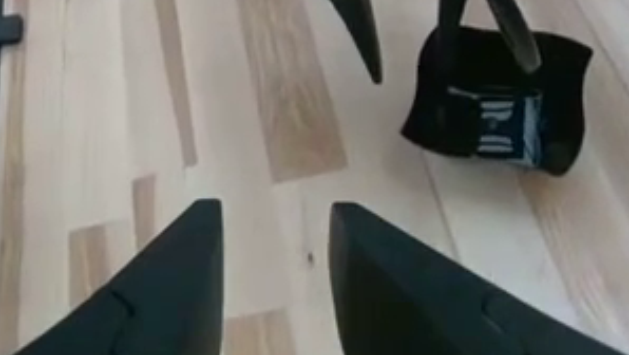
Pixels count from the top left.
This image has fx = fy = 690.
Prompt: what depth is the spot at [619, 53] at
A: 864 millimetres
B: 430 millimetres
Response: B

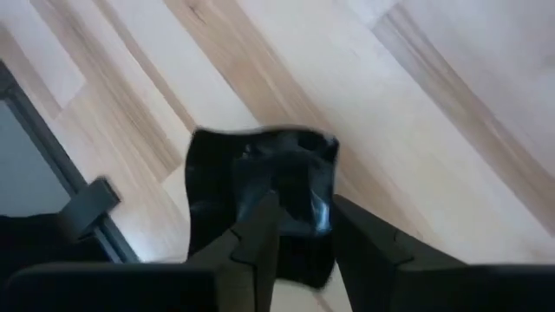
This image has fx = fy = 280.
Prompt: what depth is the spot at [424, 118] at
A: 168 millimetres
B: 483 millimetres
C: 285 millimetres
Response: A

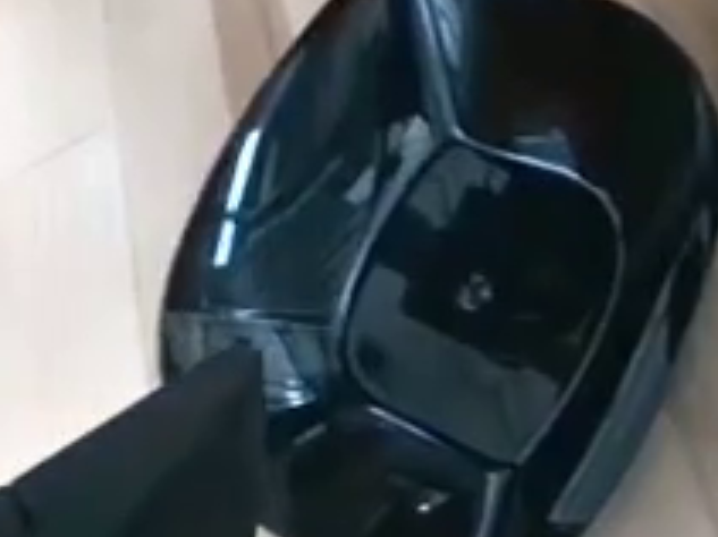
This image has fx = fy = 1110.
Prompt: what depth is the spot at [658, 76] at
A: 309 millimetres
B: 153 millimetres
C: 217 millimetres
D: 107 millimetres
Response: B

